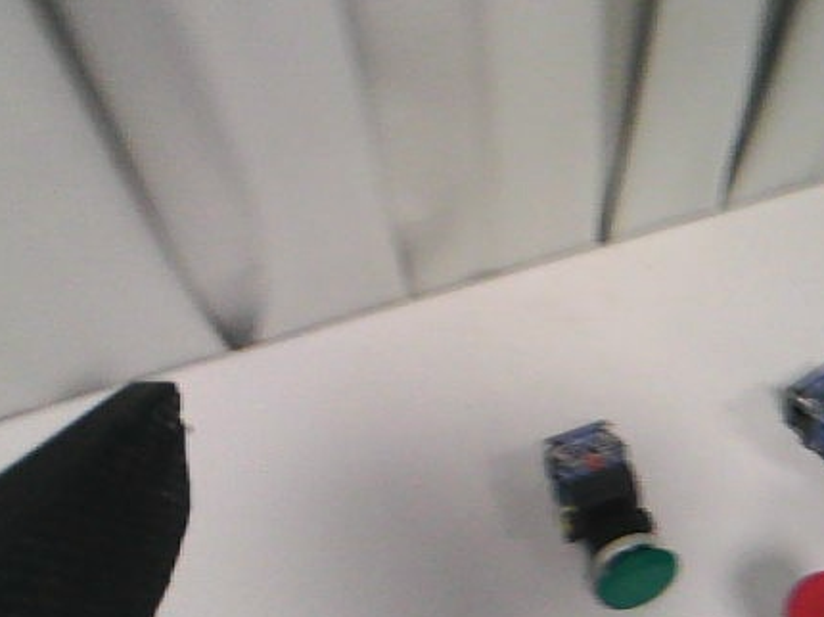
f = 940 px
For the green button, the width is 3.7 cm.
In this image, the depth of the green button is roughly 40.2 cm.
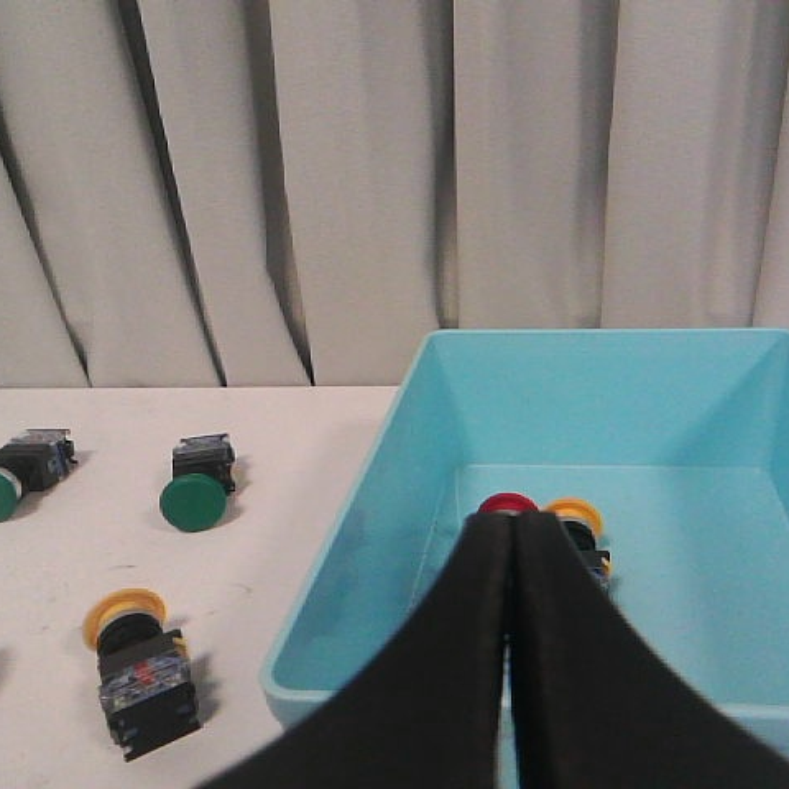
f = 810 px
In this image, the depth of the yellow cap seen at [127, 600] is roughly 41.4 cm.
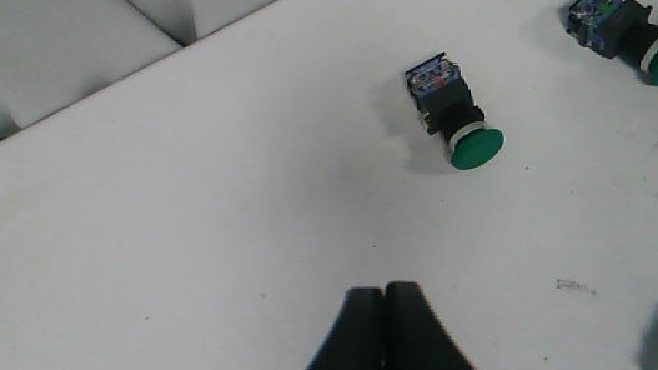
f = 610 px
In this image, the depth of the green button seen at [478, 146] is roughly 40.1 cm.
